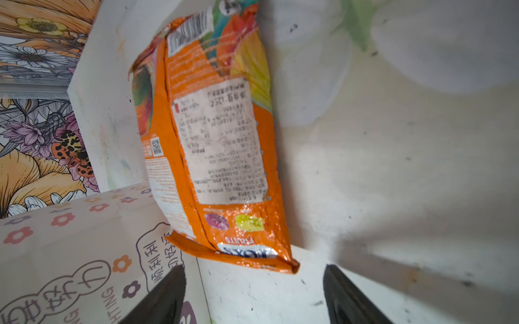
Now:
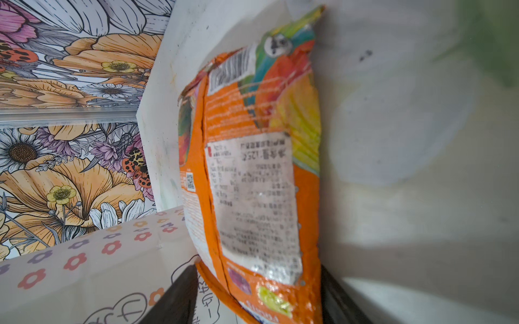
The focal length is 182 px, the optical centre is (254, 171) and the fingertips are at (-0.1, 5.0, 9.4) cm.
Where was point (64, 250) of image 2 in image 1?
[1, 226]
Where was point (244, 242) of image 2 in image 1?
[219, 181]
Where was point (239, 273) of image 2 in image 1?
[217, 212]
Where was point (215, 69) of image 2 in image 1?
[173, 33]
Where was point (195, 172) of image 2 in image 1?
[162, 135]
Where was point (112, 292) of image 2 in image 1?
[69, 261]
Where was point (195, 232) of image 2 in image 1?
[165, 198]
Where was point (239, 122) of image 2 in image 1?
[204, 74]
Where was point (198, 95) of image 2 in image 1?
[156, 60]
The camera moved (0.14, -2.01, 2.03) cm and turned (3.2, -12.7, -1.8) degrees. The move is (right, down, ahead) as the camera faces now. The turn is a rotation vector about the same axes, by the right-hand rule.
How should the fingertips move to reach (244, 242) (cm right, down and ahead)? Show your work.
Same point in image 1: (219, 181)
Lens distortion: small, but non-square pixels can throw off triangulation
Depth ≈ 8.7 cm
Right of the camera ≈ -0.5 cm
Down from the camera ≈ 3.2 cm
Offset = (right, down, depth) - fingertips = (-0.5, 3.2, 8.7) - (-0.1, 5.0, 9.4) = (-0.4, -1.8, -0.7) cm
Between the fingers? no
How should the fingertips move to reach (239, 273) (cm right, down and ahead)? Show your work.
Same point in image 1: (217, 212)
Lens distortion: small, but non-square pixels can throw off triangulation
Depth ≈ 9.4 cm
Right of the camera ≈ -0.7 cm
Down from the camera ≈ 4.9 cm
Offset = (right, down, depth) - fingertips = (-0.7, 4.9, 9.4) - (-0.1, 5.0, 9.4) = (-0.6, -0.1, 0.0) cm
Between the fingers? yes
